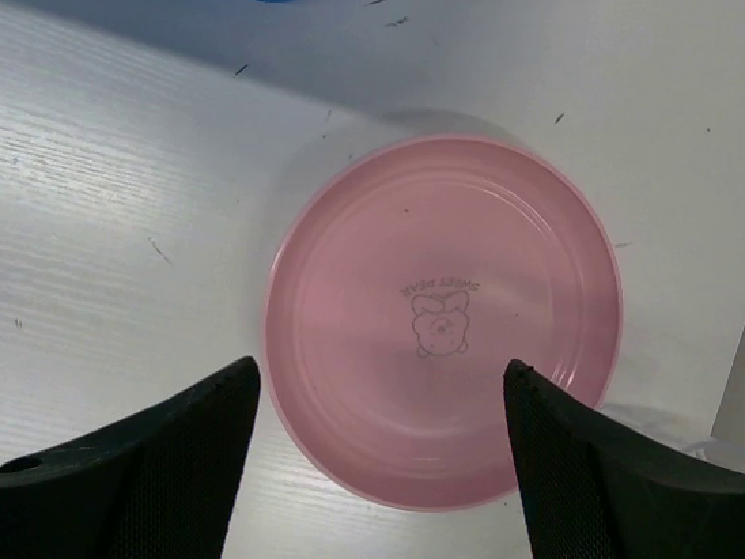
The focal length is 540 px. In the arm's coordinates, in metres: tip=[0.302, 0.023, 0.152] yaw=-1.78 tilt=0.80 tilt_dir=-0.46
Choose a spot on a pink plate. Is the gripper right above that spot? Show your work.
Pink plate: at (450, 259)
Spot straight below the gripper: (327, 312)
Error right in the image ≈ 0.069 m
Error up in the image ≈ 0.028 m
Image right, in the arm's axes = (cos(yaw), sin(yaw)) = (cos(-1.78), sin(-1.78)) = (-0.208, -0.978)
Image up, in the arm's axes = (-sin(yaw), cos(yaw)) = (0.978, -0.208)
Move = error right × image right + error up × image up = 0.069 × (-0.208, -0.978) + 0.028 × (0.978, -0.208) = (0.013, -0.073) m
Target = tip + move = (0.302, 0.023) + (0.013, -0.073) = (0.315, -0.050) m
Distance to move = √(0.013² + (-0.073)²) = 0.074 m
Lined up (within 0.02 m)? 0.074 ≥ 0.02, so no
